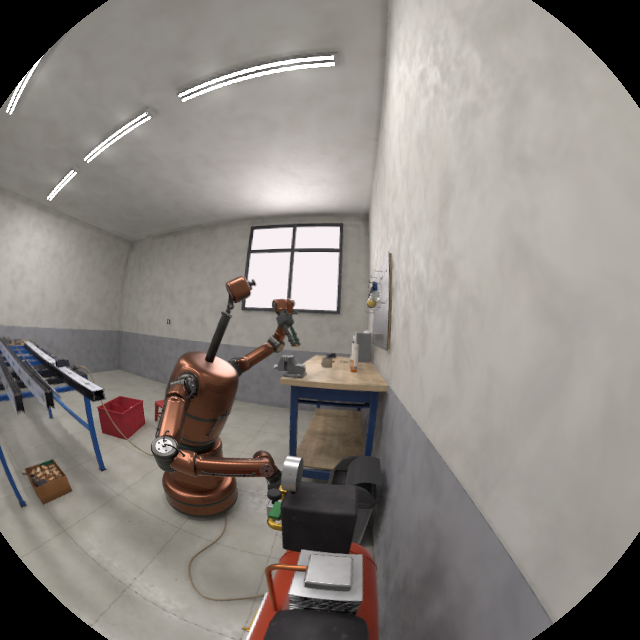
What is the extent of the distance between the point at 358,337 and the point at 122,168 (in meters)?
3.544

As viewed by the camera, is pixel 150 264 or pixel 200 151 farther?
pixel 150 264

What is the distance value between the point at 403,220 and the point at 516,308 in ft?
2.979

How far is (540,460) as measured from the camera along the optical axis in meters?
0.150

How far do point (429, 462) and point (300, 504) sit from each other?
1.303 feet

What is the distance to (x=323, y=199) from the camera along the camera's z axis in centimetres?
289.4

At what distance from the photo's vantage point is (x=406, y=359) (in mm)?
933

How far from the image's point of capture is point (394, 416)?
3.360 feet

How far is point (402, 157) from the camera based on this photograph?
2.983ft

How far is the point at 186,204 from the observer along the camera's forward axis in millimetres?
2839

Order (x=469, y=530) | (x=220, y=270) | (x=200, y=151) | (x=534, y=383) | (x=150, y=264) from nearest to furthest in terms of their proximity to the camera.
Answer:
(x=534, y=383) < (x=469, y=530) < (x=200, y=151) < (x=220, y=270) < (x=150, y=264)

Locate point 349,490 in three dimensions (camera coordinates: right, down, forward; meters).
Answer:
(0.055, 0.319, 0.349)

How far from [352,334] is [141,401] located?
2856mm

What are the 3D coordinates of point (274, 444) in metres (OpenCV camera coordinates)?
(-0.468, 1.279, 2.109)

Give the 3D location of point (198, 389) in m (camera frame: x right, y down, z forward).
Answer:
(-0.570, 0.326, 0.949)

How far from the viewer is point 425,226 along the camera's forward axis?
69.4 centimetres

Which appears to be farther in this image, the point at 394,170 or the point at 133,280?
the point at 133,280

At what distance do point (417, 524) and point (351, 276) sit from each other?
3103 millimetres

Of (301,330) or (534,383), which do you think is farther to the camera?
(301,330)

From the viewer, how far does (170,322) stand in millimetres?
3656

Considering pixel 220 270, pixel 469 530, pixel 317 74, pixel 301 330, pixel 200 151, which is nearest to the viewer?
pixel 469 530

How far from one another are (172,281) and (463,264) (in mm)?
4539

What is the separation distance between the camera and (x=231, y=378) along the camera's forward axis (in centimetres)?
111.9
